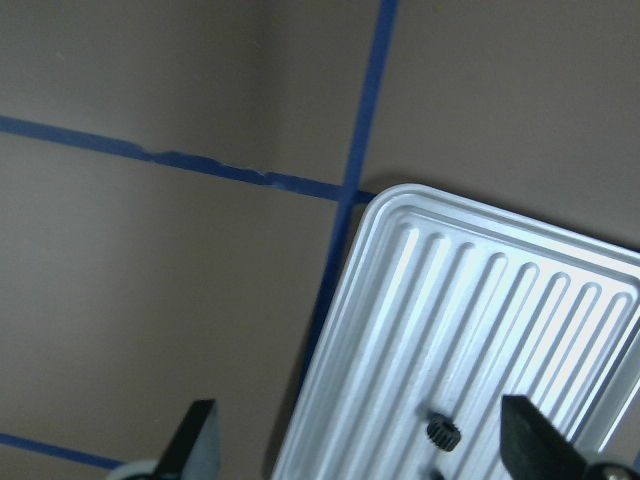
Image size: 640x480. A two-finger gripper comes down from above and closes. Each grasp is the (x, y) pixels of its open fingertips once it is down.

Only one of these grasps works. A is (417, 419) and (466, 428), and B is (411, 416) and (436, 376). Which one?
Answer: A

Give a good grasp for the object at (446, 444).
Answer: [[427, 443], [454, 405]]

